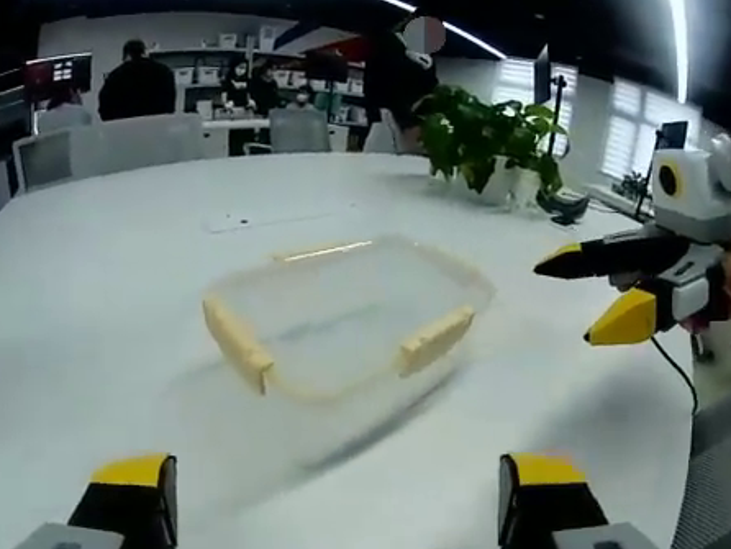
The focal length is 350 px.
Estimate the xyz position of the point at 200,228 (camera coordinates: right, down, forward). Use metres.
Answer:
(-0.229, -0.067, 0.445)

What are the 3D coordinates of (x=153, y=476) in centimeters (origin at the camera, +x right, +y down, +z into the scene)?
(-6.2, 5.8, 7.4)

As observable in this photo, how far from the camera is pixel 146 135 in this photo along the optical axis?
2.692 ft

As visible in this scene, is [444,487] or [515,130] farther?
[515,130]

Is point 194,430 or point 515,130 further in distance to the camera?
point 515,130

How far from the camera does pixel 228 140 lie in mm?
2794

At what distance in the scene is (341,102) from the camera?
4303 millimetres

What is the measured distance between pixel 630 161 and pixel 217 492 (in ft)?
18.626

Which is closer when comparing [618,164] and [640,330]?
[640,330]

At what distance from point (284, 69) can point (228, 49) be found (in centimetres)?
101.9

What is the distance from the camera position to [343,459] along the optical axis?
0.173m

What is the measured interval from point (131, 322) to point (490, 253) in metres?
0.468

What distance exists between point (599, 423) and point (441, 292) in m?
0.210

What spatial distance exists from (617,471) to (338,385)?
216mm

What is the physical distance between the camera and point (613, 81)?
11.856ft

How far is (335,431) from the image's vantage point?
190 mm

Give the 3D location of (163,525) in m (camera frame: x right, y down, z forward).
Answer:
(-0.052, 0.063, 0.060)

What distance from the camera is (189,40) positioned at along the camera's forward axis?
3.976 m

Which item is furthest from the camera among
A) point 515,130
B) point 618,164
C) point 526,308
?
point 618,164

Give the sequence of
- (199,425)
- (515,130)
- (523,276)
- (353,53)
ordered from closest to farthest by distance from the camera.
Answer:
(199,425), (523,276), (515,130), (353,53)

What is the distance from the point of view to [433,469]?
17.3cm

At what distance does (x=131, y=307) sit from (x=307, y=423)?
20.2 centimetres

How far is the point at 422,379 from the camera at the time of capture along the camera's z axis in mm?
241
